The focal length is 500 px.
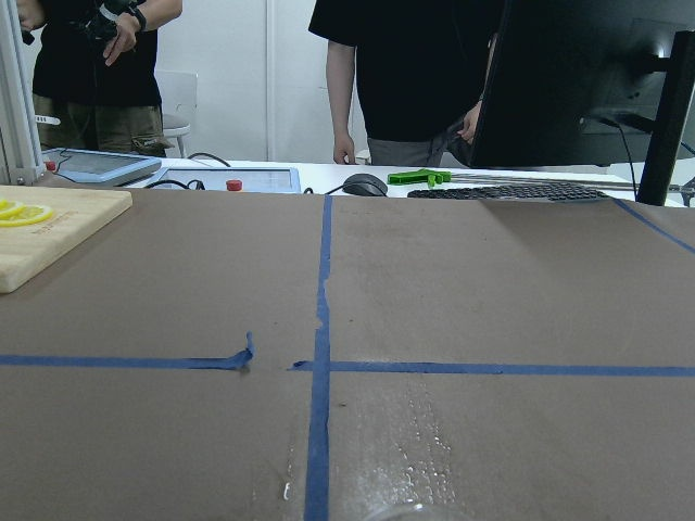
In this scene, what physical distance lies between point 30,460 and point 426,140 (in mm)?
1317

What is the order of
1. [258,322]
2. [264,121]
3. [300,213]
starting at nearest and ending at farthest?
[258,322] → [300,213] → [264,121]

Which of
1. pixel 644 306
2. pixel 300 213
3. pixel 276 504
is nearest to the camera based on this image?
pixel 276 504

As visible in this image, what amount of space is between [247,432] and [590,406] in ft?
0.64

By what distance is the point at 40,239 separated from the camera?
0.44 meters

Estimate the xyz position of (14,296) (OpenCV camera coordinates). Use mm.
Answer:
(-252, 29, 378)

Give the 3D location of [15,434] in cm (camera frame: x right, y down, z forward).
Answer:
(-16.5, 8.8, 24.8)

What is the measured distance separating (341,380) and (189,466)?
0.10 m

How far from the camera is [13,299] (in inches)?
14.74

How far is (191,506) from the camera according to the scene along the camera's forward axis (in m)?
0.21

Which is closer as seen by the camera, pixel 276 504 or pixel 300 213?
pixel 276 504

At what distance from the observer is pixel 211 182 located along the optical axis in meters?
0.99

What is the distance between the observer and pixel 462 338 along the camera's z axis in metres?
0.35

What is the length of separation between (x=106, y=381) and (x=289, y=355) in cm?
10.8

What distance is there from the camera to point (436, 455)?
250mm

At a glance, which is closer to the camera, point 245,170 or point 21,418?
point 21,418

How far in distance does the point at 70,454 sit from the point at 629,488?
10.43 inches

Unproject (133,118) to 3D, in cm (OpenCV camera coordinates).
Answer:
(-70.0, -45.5, 163.0)

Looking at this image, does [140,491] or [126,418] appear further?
[126,418]

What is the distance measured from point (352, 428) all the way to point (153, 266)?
260mm

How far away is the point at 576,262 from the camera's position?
0.50m

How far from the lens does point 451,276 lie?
0.46 meters

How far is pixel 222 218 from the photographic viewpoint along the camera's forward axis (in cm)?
57.3
